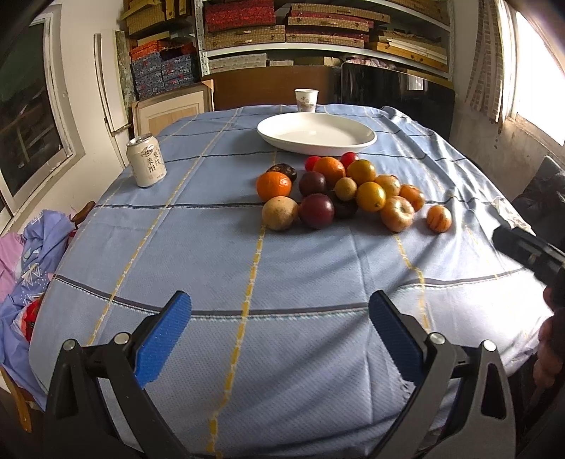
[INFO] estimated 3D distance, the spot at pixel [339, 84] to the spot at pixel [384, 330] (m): 1.59
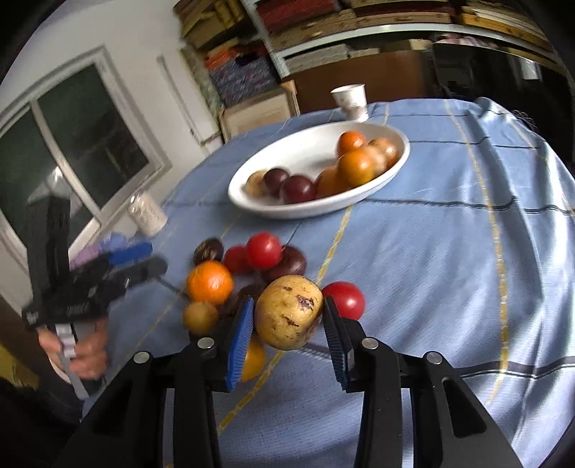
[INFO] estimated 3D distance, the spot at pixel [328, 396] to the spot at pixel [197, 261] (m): 0.20
